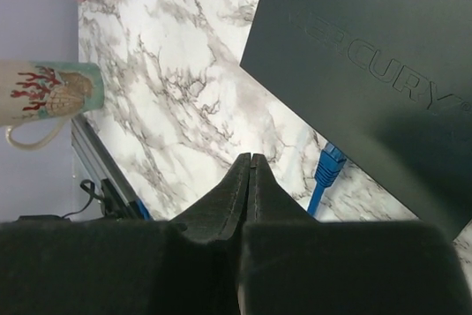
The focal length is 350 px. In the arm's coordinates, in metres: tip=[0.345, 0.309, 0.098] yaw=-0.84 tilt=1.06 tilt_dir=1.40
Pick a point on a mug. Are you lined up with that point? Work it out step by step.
Mug: pixel (26, 92)
Going straight down, the gripper lands at: (329, 144)
Offset right in the image ≈ -0.438 m
Offset up in the image ≈ 0.019 m
Image right, in the arm's axes = (cos(yaw), sin(yaw)) = (cos(-0.84), sin(-0.84)) = (0.667, -0.745)
Image up, in the arm's axes = (-sin(yaw), cos(yaw)) = (0.745, 0.667)
Move = offset right × image right + offset up × image up = -0.438 × (0.667, -0.745) + 0.019 × (0.745, 0.667) = (-0.278, 0.339) m
New position = tip + move = (0.345, 0.309) + (-0.278, 0.339) = (0.067, 0.648) m
Distance to move = √((-0.278)² + 0.339²) = 0.438 m
Lined up (within 0.02 m)? 0.438 ≥ 0.02, so no
